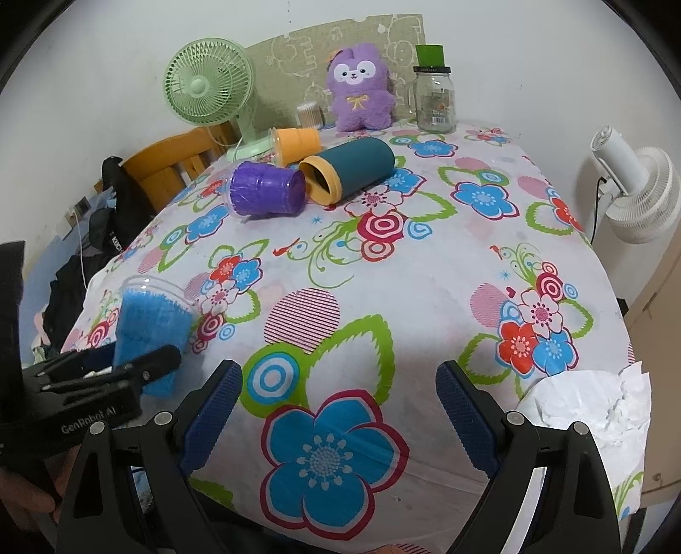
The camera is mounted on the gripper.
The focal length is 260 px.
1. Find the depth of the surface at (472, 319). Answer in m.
Roughly 0.163 m from the viewpoint.
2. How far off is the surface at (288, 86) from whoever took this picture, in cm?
Looks like 51.2 cm.
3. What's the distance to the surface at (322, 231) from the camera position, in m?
About 0.259 m from the camera.
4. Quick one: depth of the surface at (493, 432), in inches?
The camera is 2.4 in from the surface at (493, 432).
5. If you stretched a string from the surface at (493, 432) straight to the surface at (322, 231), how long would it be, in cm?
Close to 23.2 cm.
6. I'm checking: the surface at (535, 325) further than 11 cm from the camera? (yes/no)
yes
